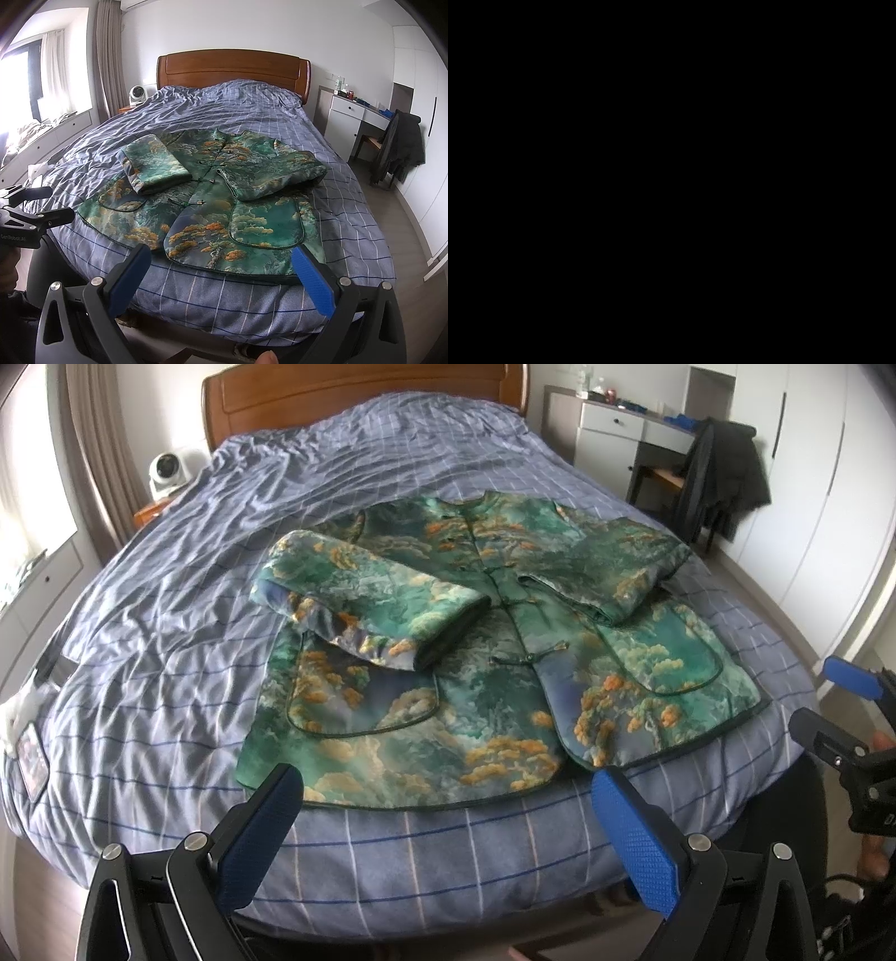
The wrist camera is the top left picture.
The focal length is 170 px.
Question: Need the closer of the wooden headboard @ (232, 70) and the spot at pixel (88, 144) to the camera. Tell me briefly.
Answer: Pretty sure it's the spot at pixel (88, 144).

Question: How far does the white fan @ (137, 94) lie from the point of view of this shot? Tell me briefly.
Answer: I'd estimate 76.5 inches.

Question: So how far away from us is the white desk @ (353, 112) in this picture? Tell me briefly.
Answer: 48.3 inches or so.

Question: Checking: how far is the spot at pixel (270, 141) from my camera right now? Tell me briefly.
Answer: Its depth is about 24.6 inches.

Question: From this vantage point, how far off is the spot at pixel (253, 80)? Tell me briefly.
Answer: The spot at pixel (253, 80) sits about 63.1 inches away.

Question: Looking at this photo, what's the depth of the spot at pixel (97, 166)? Tell me briefly.
Answer: Roughly 21.8 inches from the viewpoint.

Question: How much distance separates the camera from the spot at pixel (299, 212)? Tell me briefly.
Answer: Depth: 13.2 inches.

